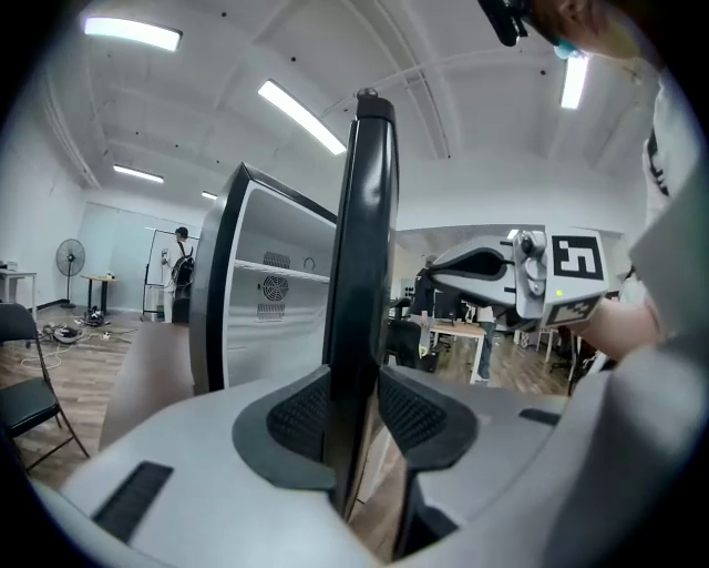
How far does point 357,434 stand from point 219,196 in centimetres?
37.5

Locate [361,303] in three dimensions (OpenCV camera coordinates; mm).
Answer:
(4, 12, 100)

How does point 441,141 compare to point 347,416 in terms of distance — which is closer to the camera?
point 347,416

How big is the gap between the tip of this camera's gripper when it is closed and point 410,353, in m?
1.419

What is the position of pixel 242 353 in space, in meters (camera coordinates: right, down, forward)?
(-0.310, 0.193, 0.392)

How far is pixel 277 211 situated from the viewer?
286mm

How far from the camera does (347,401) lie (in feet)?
0.319

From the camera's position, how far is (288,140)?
8.204 feet

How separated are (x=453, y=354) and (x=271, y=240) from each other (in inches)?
156.22

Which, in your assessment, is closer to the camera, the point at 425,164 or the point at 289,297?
the point at 289,297

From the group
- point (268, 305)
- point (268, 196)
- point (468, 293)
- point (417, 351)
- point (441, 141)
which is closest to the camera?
point (468, 293)

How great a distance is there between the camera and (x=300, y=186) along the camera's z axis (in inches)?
155.27

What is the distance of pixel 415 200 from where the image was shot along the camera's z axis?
2.571 metres

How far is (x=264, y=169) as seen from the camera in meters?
3.283

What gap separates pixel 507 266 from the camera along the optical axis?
153 millimetres

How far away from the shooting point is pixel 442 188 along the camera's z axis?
7.581 ft

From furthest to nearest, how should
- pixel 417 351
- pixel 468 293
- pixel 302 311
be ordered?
1. pixel 417 351
2. pixel 302 311
3. pixel 468 293

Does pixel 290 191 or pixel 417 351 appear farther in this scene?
pixel 417 351

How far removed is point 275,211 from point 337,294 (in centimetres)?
27.0

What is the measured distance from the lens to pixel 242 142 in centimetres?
241.8

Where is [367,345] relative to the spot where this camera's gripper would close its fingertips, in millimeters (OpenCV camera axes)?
(0, -15, -11)

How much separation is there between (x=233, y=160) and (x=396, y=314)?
4.856 m

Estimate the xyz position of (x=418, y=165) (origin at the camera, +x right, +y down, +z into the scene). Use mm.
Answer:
(1134, -2102, 2530)

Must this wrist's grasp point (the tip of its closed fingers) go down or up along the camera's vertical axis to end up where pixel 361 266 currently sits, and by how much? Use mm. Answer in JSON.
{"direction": "up", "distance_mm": 63}

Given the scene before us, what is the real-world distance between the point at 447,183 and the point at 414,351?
2.575m

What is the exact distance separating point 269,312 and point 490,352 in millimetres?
2890

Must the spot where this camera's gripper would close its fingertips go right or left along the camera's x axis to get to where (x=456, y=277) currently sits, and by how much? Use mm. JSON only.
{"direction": "right", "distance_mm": 113}
